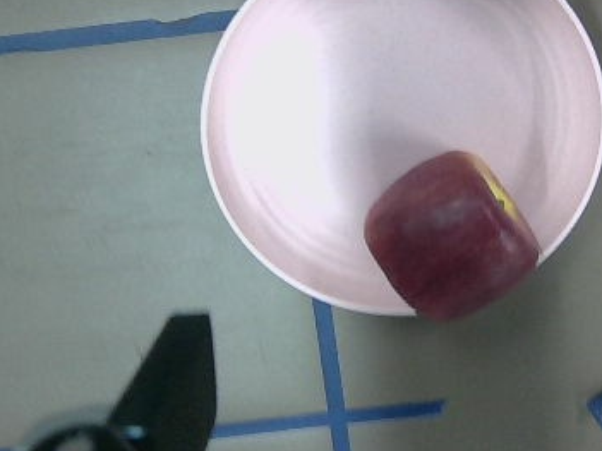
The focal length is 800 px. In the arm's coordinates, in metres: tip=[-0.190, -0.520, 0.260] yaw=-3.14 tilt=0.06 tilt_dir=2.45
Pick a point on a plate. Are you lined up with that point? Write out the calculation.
Plate: pixel (345, 107)
Going straight down, the gripper lands at: (405, 92)
Gap right in the picture ≈ -0.030 m
Gap up in the picture ≈ -0.007 m
Picture right, in the arm's axes = (cos(yaw), sin(yaw)) = (cos(-3.14), sin(-3.14)) = (-1.000, -0.002)
Picture up, in the arm's axes = (-sin(yaw), cos(yaw)) = (0.002, -1.000)
Move = gap right * picture right + gap up * picture up = -0.030 * (-1.000, -0.002) + (-0.007) * (0.002, -1.000) = (0.030, 0.007) m
Target = tip + move = (-0.190, -0.520) + (0.030, 0.007) = (-0.160, -0.513) m
Length of the move = sqrt(0.030^2 + 0.007^2) = 0.031 m
Lined up (within 0.02 m)? 0.031 >= 0.02, so no
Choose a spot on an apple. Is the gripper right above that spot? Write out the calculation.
Apple: pixel (450, 235)
Going straight down, the gripper lands at: (405, 92)
Gap right in the picture ≈ 0.017 m
Gap up in the picture ≈ -0.051 m
Picture right, in the arm's axes = (cos(yaw), sin(yaw)) = (cos(-3.14), sin(-3.14)) = (-1.000, -0.002)
Picture up, in the arm's axes = (-sin(yaw), cos(yaw)) = (0.002, -1.000)
Move = gap right * picture right + gap up * picture up = 0.017 * (-1.000, -0.002) + (-0.051) * (0.002, -1.000) = (-0.017, 0.051) m
Target = tip + move = (-0.190, -0.520) + (-0.017, 0.051) = (-0.207, -0.469) m
Length of the move = sqrt((-0.017)^2 + 0.051^2) = 0.054 m
Lined up (within 0.02 m)? 0.054 >= 0.02, so no
